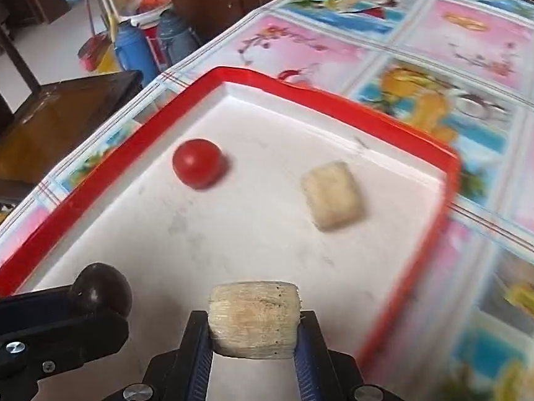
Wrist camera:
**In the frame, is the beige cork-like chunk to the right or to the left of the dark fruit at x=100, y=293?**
Right

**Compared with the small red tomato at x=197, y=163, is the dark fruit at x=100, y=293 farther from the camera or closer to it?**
Closer

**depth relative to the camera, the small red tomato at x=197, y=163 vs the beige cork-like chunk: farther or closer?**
Farther

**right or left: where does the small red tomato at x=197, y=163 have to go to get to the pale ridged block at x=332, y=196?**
Right

